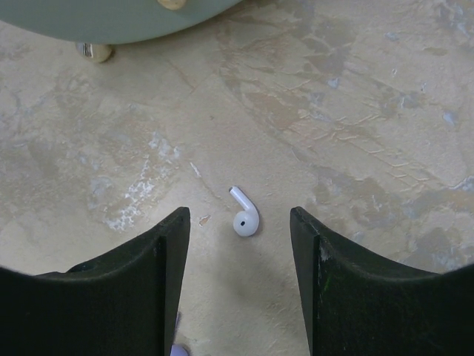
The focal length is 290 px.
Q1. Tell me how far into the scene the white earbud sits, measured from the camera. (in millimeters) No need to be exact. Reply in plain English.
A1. From the lens, the white earbud is about 174mm away.

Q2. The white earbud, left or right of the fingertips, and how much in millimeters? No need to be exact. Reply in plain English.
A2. The lateral offset of the white earbud from the gripper fingertips is 4mm right.

